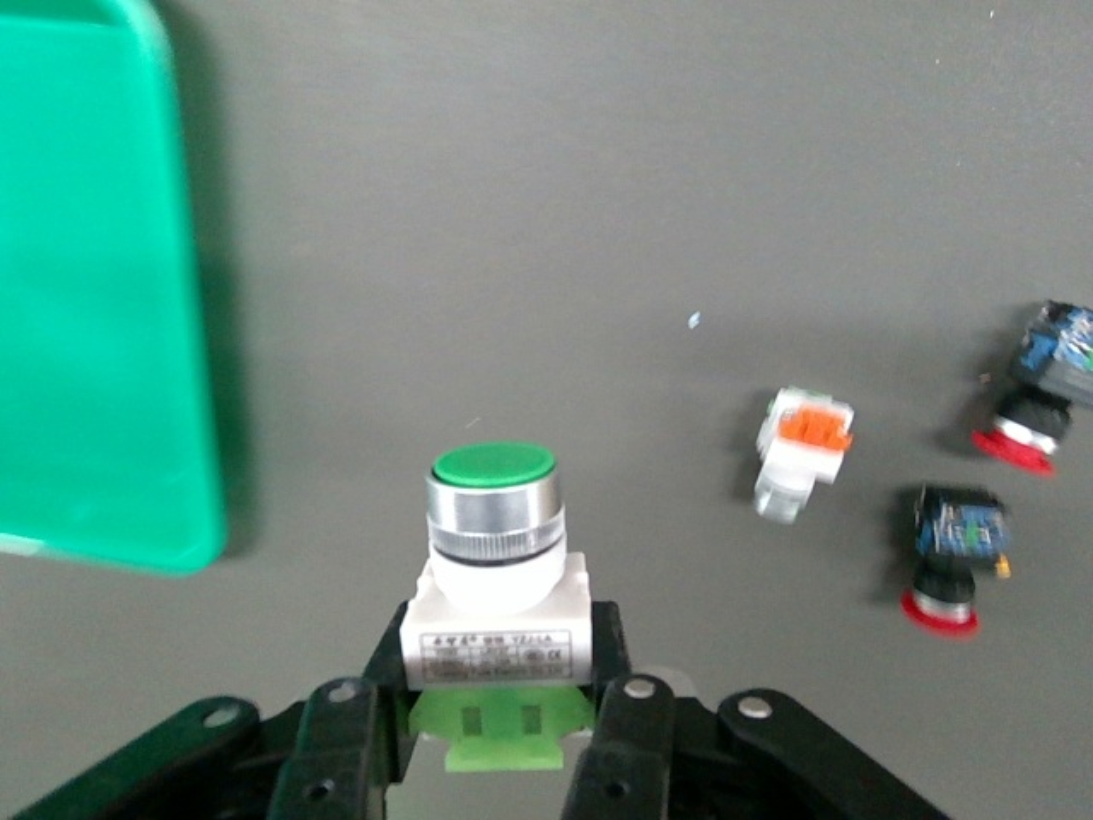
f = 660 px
Give the depth of the green tray at (108, 448) relative to the camera.
A) 41.8cm
B) 27.4cm
A
From end to end, how long is the white orange-faced block at (803, 443)?
A) 6.8cm
B) 4.8cm
C) 3.4cm
A
the white orange-faced block at (803, 443) how wide
A) 4.1cm
B) 13.8cm
C) 7.5cm
A
